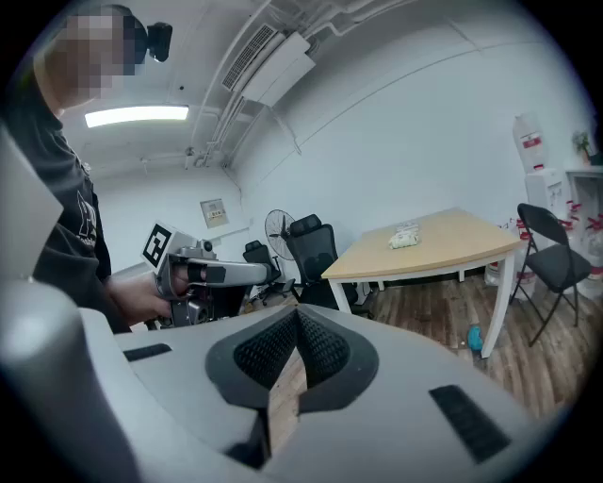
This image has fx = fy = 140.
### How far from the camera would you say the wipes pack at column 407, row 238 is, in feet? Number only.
2.3

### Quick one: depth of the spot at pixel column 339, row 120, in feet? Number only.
4.5

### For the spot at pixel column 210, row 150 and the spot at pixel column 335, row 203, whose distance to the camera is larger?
spot at pixel column 210, row 150

